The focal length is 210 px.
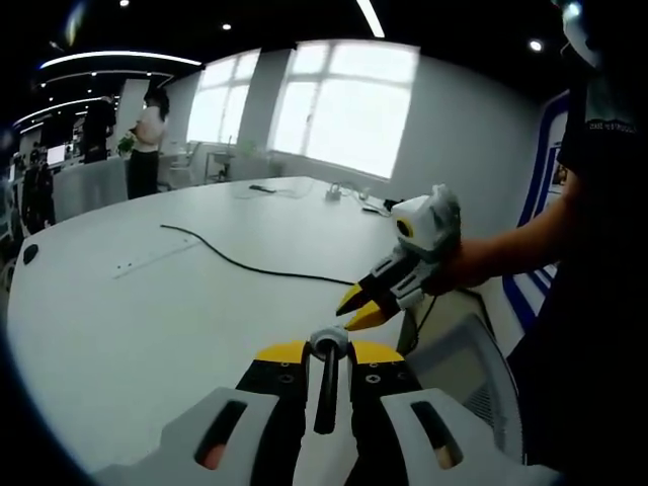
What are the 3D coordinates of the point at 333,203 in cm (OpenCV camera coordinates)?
(3.4, -26.9, 133.2)

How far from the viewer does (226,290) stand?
1.339ft

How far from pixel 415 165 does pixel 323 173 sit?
44.29 inches

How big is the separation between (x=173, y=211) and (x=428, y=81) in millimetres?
2629

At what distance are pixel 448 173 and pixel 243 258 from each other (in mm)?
2224

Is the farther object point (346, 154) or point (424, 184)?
point (346, 154)

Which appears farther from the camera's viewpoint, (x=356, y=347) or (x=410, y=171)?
(x=410, y=171)

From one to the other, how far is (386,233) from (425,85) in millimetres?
2029

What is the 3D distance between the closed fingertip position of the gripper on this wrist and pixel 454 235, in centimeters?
19.7

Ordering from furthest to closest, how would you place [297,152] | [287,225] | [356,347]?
[297,152] > [287,225] > [356,347]

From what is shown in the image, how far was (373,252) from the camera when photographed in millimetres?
767

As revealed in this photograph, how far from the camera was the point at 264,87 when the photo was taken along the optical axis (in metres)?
2.502

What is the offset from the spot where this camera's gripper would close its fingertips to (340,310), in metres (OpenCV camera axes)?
(0.013, 0.026, 0.158)

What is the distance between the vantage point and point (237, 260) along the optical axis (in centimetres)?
51.6

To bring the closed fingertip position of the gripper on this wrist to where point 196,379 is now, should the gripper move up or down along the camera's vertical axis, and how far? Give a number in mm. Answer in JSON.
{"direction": "down", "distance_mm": 130}

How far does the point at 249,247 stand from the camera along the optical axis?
0.589 m

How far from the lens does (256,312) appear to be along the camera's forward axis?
0.379 metres

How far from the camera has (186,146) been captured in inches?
120.53

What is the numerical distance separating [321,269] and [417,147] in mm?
2082

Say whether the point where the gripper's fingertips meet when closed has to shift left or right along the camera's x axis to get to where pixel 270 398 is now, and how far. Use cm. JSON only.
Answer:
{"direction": "left", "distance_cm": 2.3}

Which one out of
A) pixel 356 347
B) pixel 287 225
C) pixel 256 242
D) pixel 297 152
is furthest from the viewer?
pixel 297 152

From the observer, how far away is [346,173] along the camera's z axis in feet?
8.059

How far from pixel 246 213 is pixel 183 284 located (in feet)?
1.644

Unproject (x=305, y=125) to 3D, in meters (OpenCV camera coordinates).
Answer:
(-0.305, -1.605, 2.524)

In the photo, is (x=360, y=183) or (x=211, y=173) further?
(x=211, y=173)

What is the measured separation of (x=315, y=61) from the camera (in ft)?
7.059

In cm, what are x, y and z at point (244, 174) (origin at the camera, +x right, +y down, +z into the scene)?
(-68.3, -58.0, 159.2)
